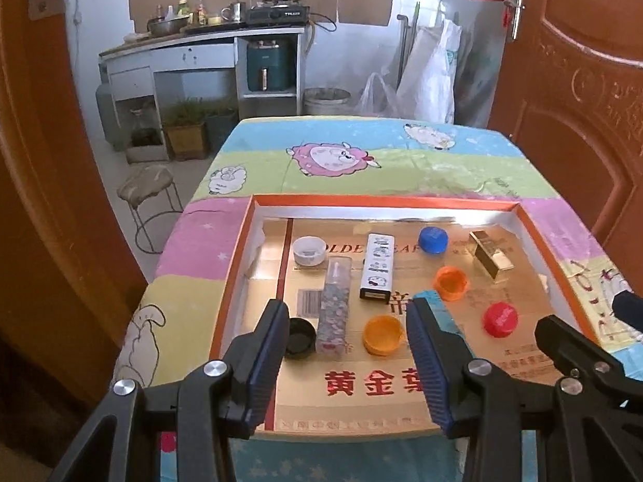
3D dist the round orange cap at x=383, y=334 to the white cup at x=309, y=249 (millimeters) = 103
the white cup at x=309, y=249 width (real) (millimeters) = 32
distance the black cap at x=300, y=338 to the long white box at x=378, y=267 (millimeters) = 89
